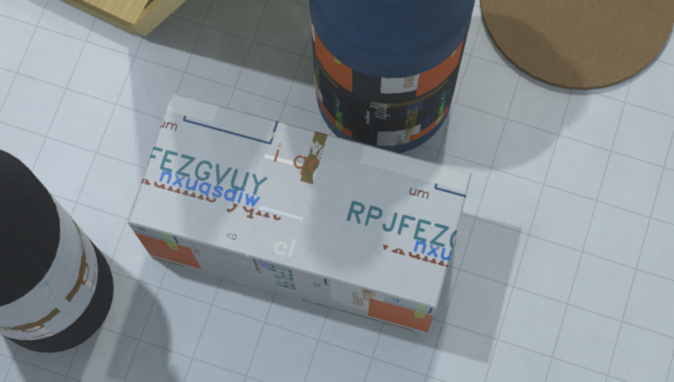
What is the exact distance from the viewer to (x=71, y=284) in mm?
518

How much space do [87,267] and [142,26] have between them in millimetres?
137

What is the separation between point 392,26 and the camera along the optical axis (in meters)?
0.48

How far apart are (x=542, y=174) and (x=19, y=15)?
280 mm

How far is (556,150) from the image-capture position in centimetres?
61.4

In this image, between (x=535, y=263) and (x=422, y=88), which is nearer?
(x=422, y=88)

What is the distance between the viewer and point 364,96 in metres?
0.54

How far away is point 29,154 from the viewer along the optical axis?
61.6 cm

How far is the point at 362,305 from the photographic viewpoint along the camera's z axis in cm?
56.5

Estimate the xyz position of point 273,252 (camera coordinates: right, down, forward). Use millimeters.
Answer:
(-28, 27, 530)

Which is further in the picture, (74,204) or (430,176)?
(74,204)

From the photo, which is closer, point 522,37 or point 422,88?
point 422,88

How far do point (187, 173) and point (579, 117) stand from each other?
206 millimetres

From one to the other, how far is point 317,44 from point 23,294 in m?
0.16

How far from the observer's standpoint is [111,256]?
602mm

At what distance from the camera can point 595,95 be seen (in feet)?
2.04

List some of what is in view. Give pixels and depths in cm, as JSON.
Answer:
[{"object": "box", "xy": [300, 212], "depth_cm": 53.5}]

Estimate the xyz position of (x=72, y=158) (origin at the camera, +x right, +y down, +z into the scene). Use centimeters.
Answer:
(-13.2, -1.6, 61.6)
